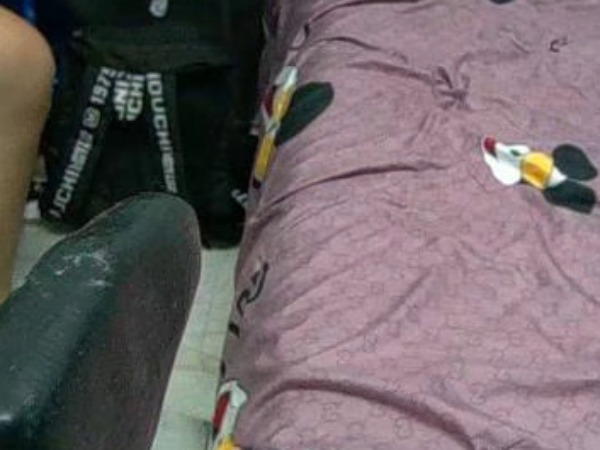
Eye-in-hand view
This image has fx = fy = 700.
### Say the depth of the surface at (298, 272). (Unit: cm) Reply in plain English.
From the viewpoint of this photo, the surface at (298, 272) is 58.1 centimeters away.

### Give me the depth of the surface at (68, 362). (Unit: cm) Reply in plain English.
From the viewpoint of this photo, the surface at (68, 362) is 6.4 centimeters away.

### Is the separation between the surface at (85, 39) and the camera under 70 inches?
yes

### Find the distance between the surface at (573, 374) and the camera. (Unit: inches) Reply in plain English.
The distance from the camera to the surface at (573, 374) is 18.9 inches.

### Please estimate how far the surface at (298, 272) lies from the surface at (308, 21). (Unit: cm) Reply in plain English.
As the crow flies, the surface at (298, 272) to the surface at (308, 21) is 46.7 centimeters.

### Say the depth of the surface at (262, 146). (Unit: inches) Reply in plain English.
The estimated depth of the surface at (262, 146) from the camera is 35.3 inches.

